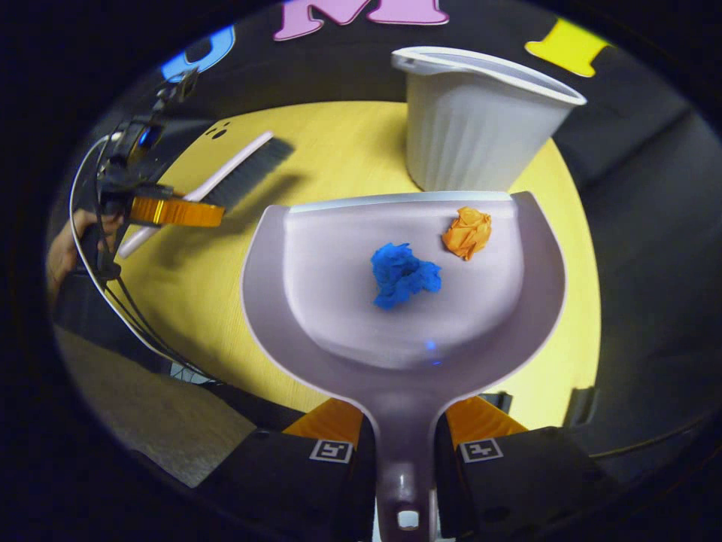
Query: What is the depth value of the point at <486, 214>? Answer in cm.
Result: 14.7cm.
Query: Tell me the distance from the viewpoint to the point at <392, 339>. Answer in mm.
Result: 149mm.
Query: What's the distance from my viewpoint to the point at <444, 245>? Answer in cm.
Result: 15.7cm.
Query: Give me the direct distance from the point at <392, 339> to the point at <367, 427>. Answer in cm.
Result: 7.4cm.
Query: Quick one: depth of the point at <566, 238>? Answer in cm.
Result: 21.9cm.
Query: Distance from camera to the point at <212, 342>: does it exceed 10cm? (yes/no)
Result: Yes.
